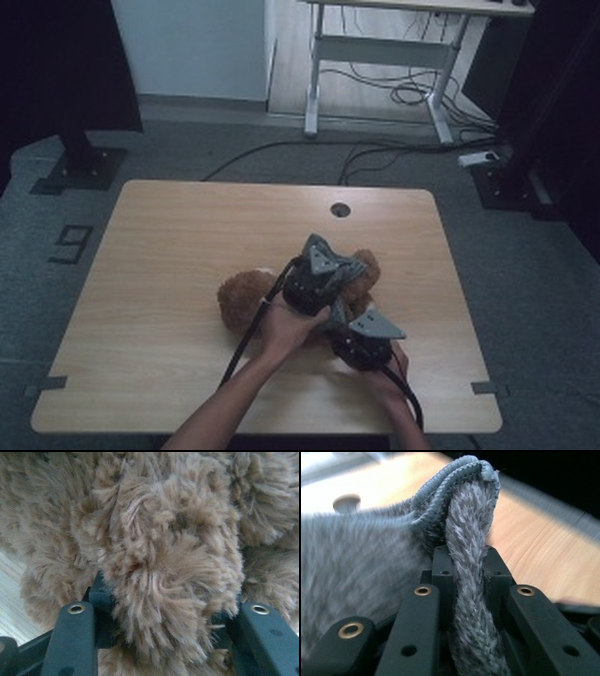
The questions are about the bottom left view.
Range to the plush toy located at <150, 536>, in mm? Maybe 68 millimetres.
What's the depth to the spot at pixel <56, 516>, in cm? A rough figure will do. Looks like 9 centimetres.
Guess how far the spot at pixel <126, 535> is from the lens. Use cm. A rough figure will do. It's 7 centimetres away.
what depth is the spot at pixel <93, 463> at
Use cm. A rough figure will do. 8 centimetres or so.
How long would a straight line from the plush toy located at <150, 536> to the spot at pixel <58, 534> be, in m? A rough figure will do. That's roughly 0.05 metres.
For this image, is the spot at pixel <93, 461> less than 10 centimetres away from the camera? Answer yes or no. yes
